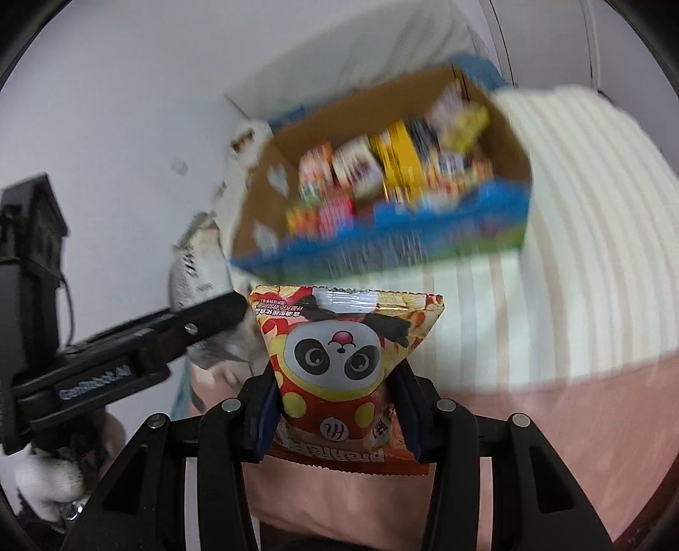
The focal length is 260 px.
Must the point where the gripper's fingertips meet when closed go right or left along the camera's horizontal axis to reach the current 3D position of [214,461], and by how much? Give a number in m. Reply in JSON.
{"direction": "left", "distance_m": 0.033}

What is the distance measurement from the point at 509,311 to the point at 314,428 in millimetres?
228

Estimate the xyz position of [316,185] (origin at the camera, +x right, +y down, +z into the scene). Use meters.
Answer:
(-0.032, -0.160, 0.392)

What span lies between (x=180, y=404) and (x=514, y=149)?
44.63 inches

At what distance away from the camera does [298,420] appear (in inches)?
3.51

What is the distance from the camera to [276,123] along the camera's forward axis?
4.613 ft

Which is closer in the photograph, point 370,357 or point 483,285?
point 370,357

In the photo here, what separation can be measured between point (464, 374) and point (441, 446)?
201mm

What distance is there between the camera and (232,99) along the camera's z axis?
127.6cm

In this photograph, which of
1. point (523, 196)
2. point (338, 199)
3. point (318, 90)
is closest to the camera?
point (523, 196)

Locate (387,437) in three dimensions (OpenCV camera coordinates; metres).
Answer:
(0.021, 0.063, 0.095)

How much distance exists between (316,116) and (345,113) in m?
0.047

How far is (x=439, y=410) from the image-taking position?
0.235 ft

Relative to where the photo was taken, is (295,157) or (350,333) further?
(295,157)

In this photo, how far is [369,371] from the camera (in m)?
0.086

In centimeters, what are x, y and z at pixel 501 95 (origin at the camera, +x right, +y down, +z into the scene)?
(26.7, -31.1, 27.3)

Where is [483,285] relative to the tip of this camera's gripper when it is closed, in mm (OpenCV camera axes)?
(155, -38, 119)

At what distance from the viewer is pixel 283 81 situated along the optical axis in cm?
118.9

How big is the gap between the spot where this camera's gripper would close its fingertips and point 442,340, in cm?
17.0

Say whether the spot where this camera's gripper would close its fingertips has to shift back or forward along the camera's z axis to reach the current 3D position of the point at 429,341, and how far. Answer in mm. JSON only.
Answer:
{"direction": "forward", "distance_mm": 136}

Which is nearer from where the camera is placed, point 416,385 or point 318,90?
point 416,385

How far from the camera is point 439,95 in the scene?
29.6 centimetres

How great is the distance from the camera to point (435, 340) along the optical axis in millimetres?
261

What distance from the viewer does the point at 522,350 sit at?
0.202 meters

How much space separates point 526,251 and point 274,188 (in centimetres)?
35.5

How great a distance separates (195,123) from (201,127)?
47mm

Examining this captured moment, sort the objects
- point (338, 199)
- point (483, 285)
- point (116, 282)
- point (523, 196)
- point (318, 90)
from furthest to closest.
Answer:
1. point (318, 90)
2. point (116, 282)
3. point (338, 199)
4. point (483, 285)
5. point (523, 196)
